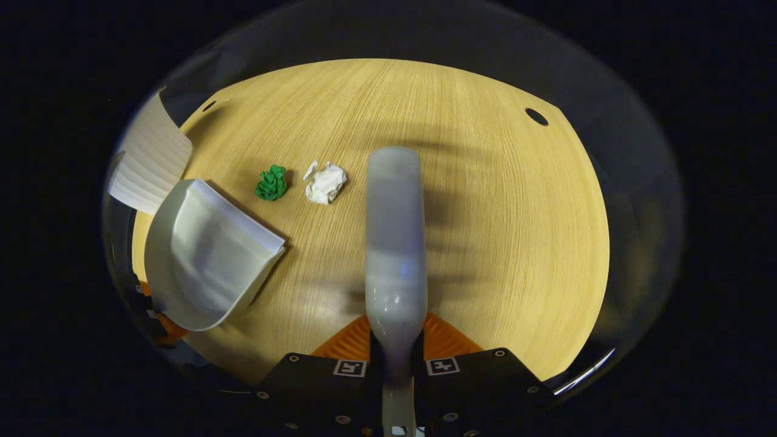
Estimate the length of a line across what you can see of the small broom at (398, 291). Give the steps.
True size ~ 3.6 cm
Opposite edges: (365, 291), (427, 291)
Size in pixels = 427 - 365 = 62 px
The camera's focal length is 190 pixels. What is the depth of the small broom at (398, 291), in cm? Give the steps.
Depth = focal length * true size / size in pixels = 190 * 3.6 / 62 = 11.0 cm
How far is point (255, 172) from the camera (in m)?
0.203
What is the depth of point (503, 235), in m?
0.184
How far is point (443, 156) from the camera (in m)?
0.211
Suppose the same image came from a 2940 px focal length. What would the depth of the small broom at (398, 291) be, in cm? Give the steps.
Depth = focal length * true size / size in pixels = 2940 * 3.6 / 62 = 170.7 cm
